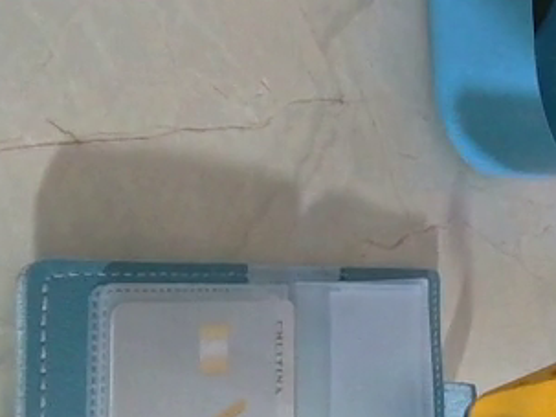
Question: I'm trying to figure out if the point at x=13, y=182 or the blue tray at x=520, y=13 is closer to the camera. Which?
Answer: The closer one is the point at x=13, y=182.

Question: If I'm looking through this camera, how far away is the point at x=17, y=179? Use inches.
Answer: That's 5.7 in.

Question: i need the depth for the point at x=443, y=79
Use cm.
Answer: Roughly 26.2 cm.

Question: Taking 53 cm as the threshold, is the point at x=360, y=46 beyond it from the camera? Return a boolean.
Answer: false

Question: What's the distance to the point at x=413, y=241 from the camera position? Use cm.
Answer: Somewhere near 25.3 cm.

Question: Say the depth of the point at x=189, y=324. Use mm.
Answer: I'd say 158 mm.

